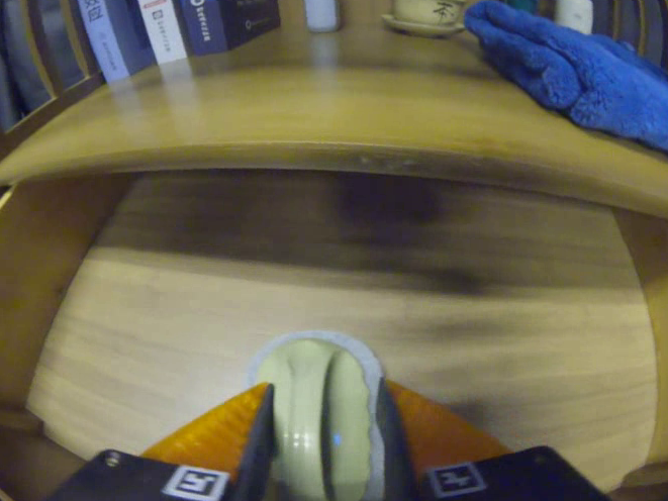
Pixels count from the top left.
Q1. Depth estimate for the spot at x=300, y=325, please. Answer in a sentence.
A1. From the viewpoint of this photo, the spot at x=300, y=325 is 0.201 m away.

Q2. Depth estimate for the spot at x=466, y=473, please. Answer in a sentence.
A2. From the viewpoint of this photo, the spot at x=466, y=473 is 0.061 m away.

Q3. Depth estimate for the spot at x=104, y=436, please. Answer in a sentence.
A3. From the viewpoint of this photo, the spot at x=104, y=436 is 0.147 m away.

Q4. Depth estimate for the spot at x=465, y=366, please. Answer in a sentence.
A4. From the viewpoint of this photo, the spot at x=465, y=366 is 0.179 m away.

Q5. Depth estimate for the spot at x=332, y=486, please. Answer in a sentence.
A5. From the viewpoint of this photo, the spot at x=332, y=486 is 0.103 m away.

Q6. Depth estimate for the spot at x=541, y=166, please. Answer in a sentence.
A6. From the viewpoint of this photo, the spot at x=541, y=166 is 0.113 m away.

